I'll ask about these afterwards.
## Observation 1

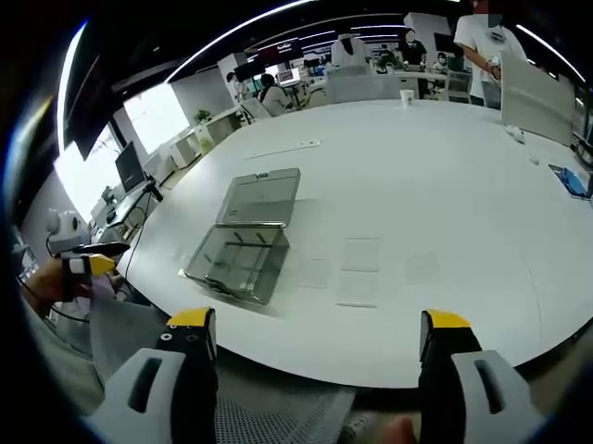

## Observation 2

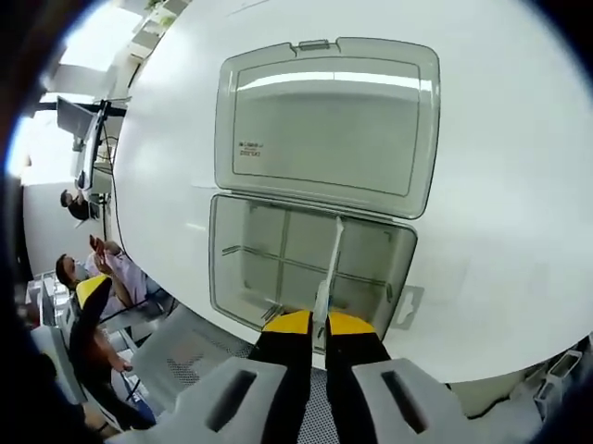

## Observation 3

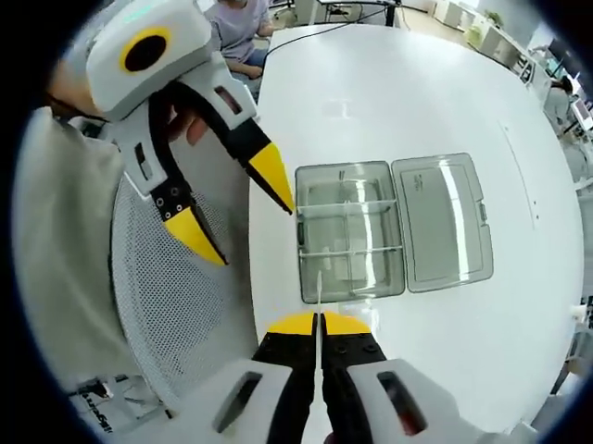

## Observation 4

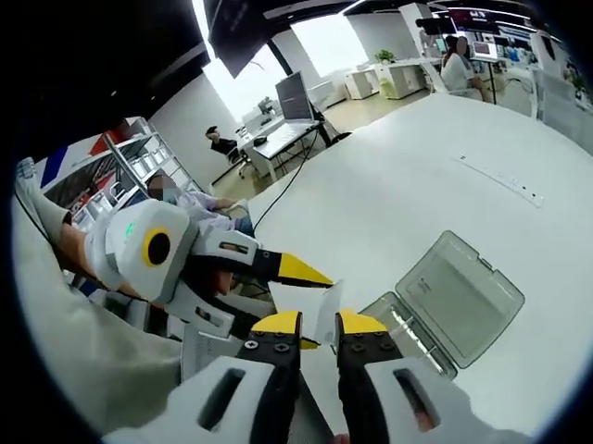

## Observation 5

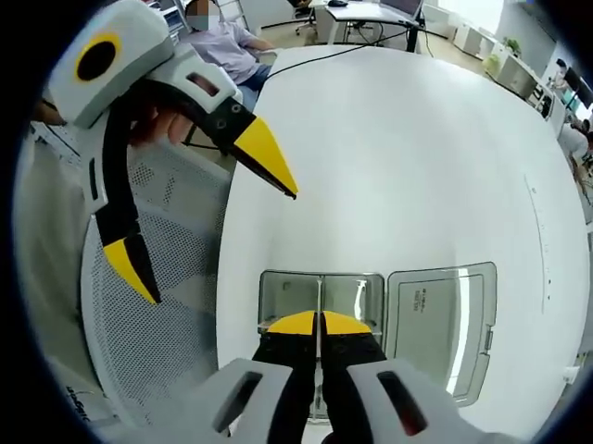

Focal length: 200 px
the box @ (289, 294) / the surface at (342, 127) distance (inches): 10
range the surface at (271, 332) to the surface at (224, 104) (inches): 5
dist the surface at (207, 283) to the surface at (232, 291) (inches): 2
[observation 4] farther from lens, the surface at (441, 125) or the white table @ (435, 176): surface at (441, 125)
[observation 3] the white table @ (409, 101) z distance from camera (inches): 12
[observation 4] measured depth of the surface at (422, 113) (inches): 26
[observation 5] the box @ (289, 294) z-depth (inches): 8
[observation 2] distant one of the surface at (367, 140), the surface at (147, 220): surface at (147, 220)
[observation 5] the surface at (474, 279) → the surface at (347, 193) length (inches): 7
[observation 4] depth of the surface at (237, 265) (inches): 6
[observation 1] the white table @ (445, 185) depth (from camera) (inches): 13
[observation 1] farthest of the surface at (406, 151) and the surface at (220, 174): surface at (220, 174)
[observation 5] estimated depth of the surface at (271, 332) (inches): 3
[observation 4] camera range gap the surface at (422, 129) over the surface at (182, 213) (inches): 18
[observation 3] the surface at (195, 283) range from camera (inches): 9
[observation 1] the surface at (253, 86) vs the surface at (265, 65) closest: surface at (265, 65)
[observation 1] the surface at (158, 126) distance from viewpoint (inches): 120
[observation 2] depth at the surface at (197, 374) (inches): 7
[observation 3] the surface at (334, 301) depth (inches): 8
